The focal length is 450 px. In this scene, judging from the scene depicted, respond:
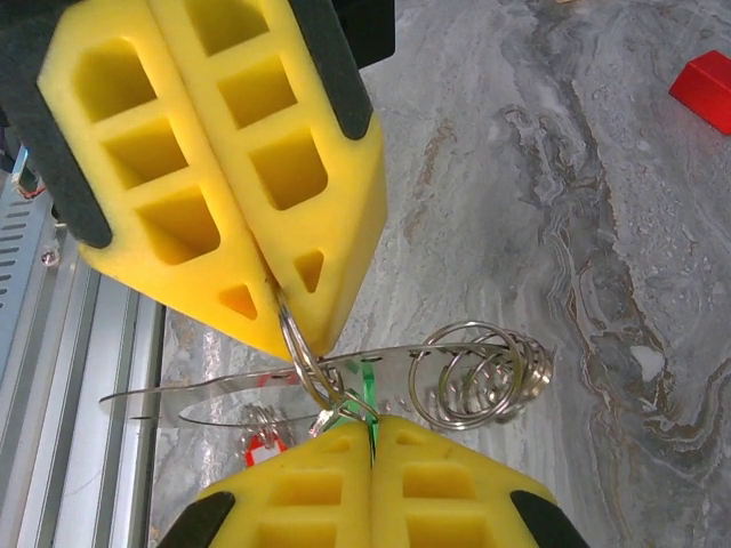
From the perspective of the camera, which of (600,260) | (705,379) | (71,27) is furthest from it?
(600,260)

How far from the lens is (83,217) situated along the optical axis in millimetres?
68

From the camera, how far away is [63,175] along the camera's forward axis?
0.221ft

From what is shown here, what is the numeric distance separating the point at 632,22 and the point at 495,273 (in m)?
0.318

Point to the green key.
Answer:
(367, 386)

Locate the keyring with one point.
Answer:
(290, 331)

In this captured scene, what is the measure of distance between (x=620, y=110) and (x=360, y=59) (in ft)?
1.074

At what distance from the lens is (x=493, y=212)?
32.0cm

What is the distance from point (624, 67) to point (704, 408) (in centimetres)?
29.6

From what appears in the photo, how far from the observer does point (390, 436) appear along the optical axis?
3.24 inches

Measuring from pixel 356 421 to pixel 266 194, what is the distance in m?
0.048

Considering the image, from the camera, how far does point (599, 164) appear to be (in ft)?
1.109

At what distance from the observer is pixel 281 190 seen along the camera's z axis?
0.076 meters

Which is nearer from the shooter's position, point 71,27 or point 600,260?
point 71,27

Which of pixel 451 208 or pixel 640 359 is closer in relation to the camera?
pixel 640 359

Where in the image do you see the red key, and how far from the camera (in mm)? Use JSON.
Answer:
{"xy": [260, 446], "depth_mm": 246}

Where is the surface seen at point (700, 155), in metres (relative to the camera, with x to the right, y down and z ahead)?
(0.256, -0.091, 0.339)

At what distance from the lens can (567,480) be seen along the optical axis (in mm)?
236

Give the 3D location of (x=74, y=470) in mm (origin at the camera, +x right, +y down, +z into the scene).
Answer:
(-163, 110, 246)

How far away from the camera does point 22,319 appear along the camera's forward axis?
0.291 metres
